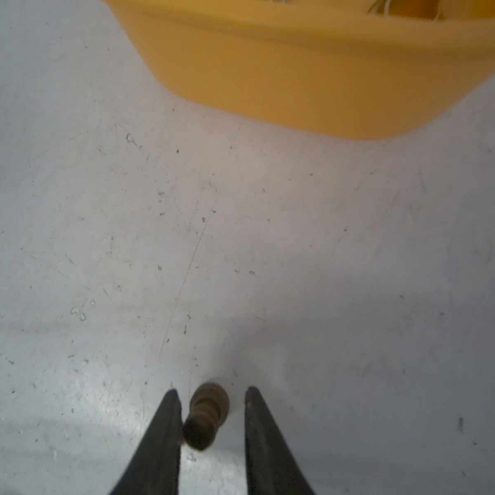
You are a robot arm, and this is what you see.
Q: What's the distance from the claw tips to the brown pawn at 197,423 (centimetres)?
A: 0.7 cm
